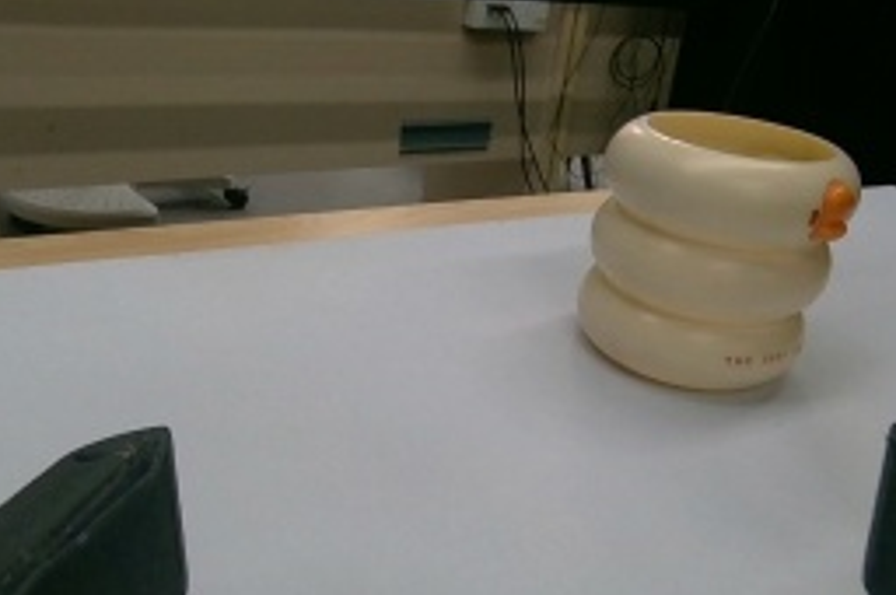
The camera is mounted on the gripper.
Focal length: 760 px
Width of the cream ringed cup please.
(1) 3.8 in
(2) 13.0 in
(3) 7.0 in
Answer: 1
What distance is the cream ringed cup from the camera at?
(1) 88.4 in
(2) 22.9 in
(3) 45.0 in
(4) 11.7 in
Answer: 4
